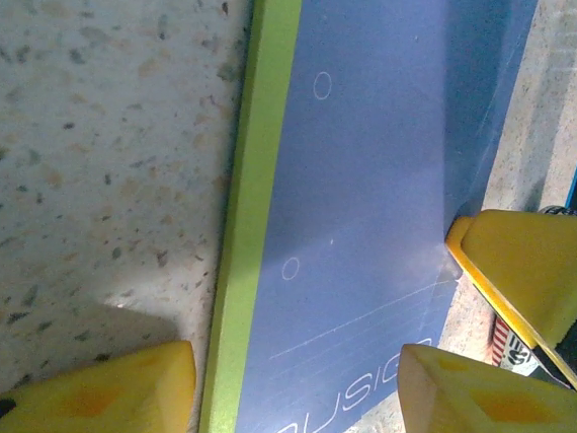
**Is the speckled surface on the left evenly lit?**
No, it has shadows and a bright glare spot.

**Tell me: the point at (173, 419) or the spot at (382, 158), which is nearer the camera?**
The point at (173, 419) is in front.

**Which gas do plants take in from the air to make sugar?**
Carbon dioxide

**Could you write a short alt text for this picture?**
Yellow gripper fingers reach around a flat blue item with a green edge on a speckled surface.

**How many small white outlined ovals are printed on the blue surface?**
There are two small white outlined ovals on it.

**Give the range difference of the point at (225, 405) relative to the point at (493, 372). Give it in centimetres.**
Estimated 3.4 centimetres.

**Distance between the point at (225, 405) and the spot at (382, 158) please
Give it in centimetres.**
8.6 centimetres or so.

